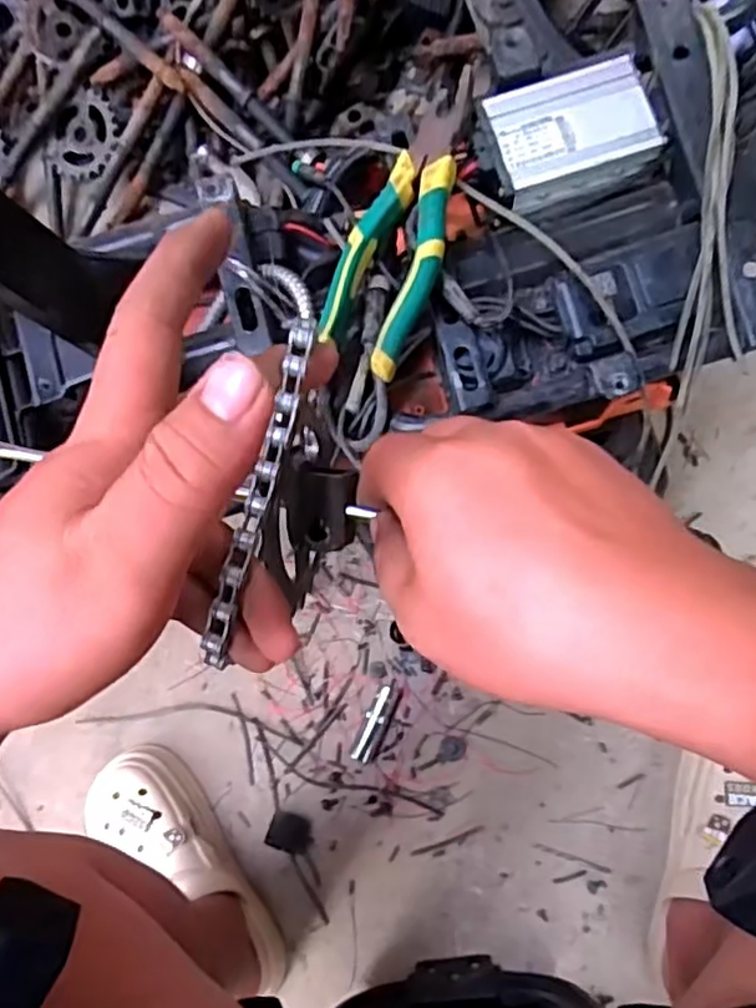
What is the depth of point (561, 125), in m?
0.45
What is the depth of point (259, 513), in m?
0.25
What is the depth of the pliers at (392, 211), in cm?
44.9
